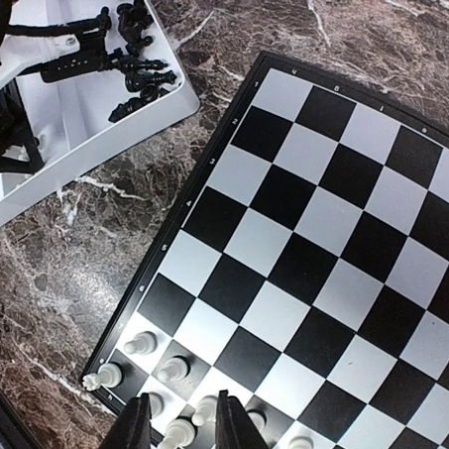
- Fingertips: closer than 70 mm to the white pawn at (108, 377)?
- No
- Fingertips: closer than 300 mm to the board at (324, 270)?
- Yes
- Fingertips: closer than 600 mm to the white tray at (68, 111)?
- Yes
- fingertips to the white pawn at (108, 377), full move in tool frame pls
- 51 mm to the left; 92 mm down; 92 mm forward
